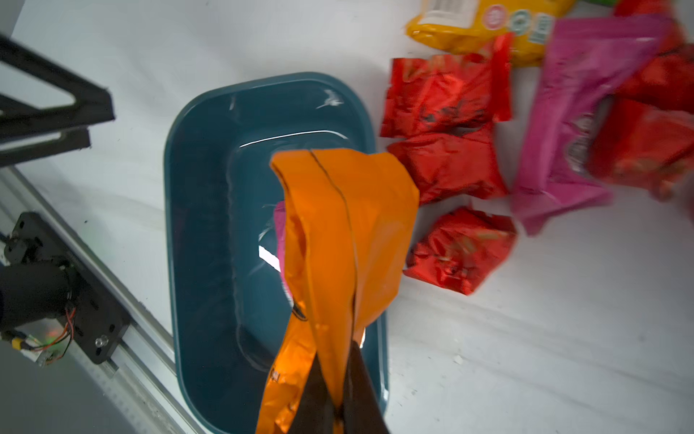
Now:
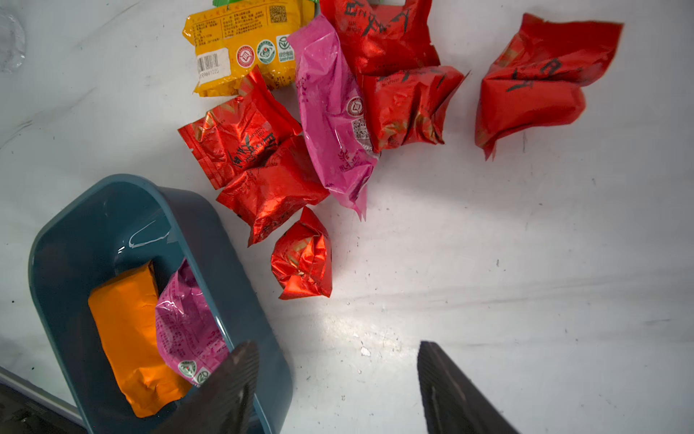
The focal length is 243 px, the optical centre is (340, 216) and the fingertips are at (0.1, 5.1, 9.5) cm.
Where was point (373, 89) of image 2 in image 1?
[640, 116]
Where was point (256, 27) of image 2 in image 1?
out of view
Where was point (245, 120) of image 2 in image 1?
[474, 82]
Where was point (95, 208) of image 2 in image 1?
[256, 97]
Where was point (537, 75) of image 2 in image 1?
out of view
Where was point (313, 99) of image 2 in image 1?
[570, 95]
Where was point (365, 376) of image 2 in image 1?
[447, 382]
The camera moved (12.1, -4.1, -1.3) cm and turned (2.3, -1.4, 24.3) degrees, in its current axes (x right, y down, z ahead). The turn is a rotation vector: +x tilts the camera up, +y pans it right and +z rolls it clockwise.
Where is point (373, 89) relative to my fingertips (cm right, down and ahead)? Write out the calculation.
Match in image 1: (640, 116)
Lens distortion: small
With the camera's turn undone = (640, 116) rotated by (-2.3, 1.4, -24.3) degrees = (580, 9)
Disparity in x = 580 − 373 = 207 px
Pixels from centre = 580 − 340 = 240 px
Depth = (focal length × move right − pixels from centre × move ahead) / disparity = (243 × 12.1 − 240 × (-1.3)) / 207 = (2940.3 − (-312)) / 207 = 3252.3 / 207 = 15.7 cm
Right of the camera ≈ 2.2 cm
Down from the camera ≈ -7.6 cm
Offset = (right, down, depth) − fingertips = (2.2, -7.6, 15.7) − (0.1, 5.1, 9.5) = (2.1, -12.7, 6.2) cm
Between the fingers? no
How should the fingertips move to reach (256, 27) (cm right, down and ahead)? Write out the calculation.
Match in image 1: out of view, so can't triangulate
Depth ≈ 18.5 cm
Right of the camera ≈ -6.4 cm
Down from the camera ≈ -13.4 cm
Offset = (right, down, depth) − fingertips = (-6.4, -13.4, 18.5) − (0.1, 5.1, 9.5) = (-6.5, -18.5, 9.0) cm
Between the fingers? no
